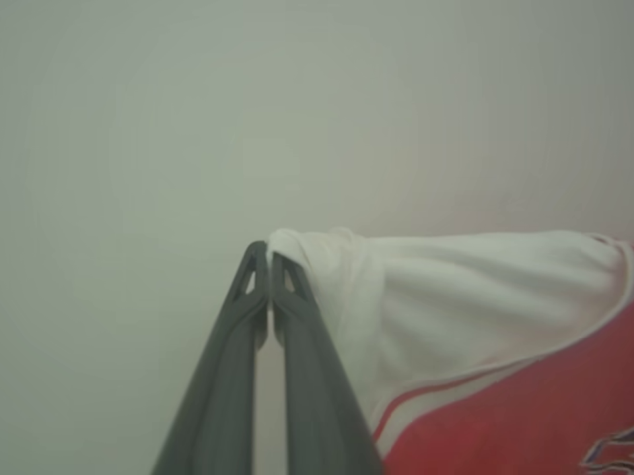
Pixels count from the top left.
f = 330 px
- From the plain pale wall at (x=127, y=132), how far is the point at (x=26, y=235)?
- The real-world distance between the plain pale wall at (x=127, y=132) and the point at (x=26, y=235) is approximately 10.3 centimeters.
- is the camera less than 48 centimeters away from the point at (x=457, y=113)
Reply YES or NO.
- YES
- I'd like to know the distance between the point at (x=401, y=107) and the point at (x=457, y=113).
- The vector from the point at (x=401, y=107) to the point at (x=457, y=113) has a length of 3.7 centimeters.
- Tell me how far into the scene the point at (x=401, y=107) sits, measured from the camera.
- Seen from the camera, the point at (x=401, y=107) lies at a depth of 20.7 centimeters.
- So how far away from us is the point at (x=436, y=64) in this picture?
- From the viewpoint of this photo, the point at (x=436, y=64) is 20.3 centimeters away.
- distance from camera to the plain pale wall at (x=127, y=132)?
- From the look of it, the plain pale wall at (x=127, y=132) is 19.1 centimeters from the camera.
